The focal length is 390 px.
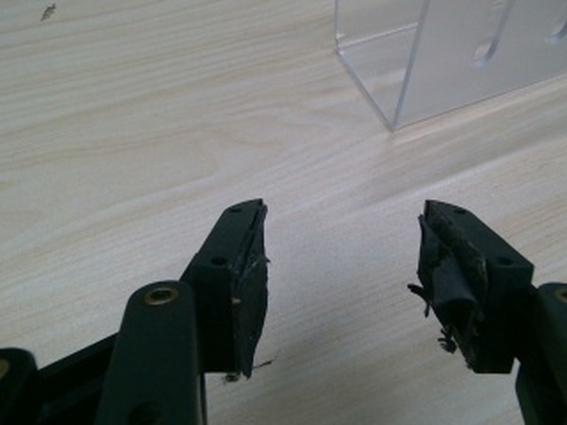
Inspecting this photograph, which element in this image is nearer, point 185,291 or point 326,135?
point 185,291

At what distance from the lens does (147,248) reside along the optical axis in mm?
159

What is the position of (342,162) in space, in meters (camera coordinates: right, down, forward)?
(0.027, -0.023, 0.174)

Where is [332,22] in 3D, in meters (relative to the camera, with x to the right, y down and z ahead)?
(0.029, -0.113, 0.225)

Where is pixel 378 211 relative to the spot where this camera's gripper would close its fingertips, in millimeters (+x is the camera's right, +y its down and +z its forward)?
(22, -8, 48)

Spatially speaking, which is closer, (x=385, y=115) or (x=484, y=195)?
(x=484, y=195)

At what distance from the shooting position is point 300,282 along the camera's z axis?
0.148 meters

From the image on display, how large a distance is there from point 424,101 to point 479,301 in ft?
0.394

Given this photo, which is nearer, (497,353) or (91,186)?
(497,353)

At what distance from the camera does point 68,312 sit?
14.8cm

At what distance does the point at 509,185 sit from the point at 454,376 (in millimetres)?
87

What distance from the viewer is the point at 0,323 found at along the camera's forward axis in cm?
14.8

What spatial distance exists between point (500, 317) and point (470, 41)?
0.388ft

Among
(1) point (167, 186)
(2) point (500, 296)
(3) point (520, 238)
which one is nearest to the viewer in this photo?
(2) point (500, 296)

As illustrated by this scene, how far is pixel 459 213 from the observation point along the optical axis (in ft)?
0.301

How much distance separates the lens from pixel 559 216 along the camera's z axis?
15.3 centimetres

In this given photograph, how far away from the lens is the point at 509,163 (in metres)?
0.168

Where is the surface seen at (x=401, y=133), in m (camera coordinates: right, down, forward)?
(0.057, -0.038, 0.180)

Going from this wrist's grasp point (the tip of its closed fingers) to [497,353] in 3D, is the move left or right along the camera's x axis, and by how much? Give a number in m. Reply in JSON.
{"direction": "right", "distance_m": 0.025}

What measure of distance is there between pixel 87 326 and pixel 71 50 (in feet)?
0.533

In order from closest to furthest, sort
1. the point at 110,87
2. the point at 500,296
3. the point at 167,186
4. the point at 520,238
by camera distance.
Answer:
the point at 500,296 → the point at 520,238 → the point at 167,186 → the point at 110,87

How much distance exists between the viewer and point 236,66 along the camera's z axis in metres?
0.211

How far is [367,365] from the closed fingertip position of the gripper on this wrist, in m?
0.050

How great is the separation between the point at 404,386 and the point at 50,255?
0.473 feet

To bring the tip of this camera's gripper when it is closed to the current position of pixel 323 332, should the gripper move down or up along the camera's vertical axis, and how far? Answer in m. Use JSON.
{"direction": "down", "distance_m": 0.036}

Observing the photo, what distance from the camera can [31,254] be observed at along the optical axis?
0.162 meters
